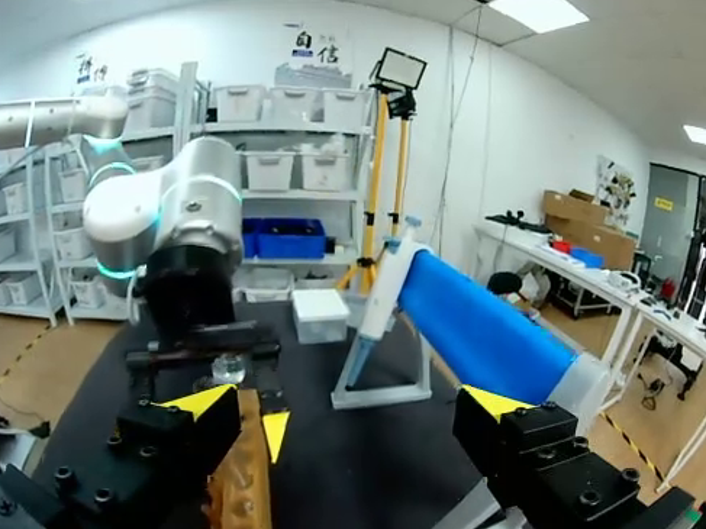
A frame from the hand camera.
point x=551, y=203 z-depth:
104.1 in
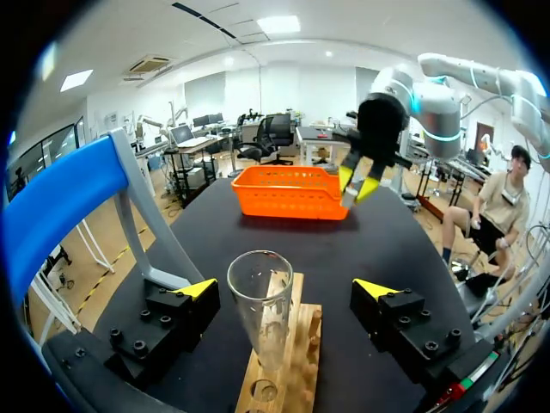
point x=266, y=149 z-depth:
87.6 in
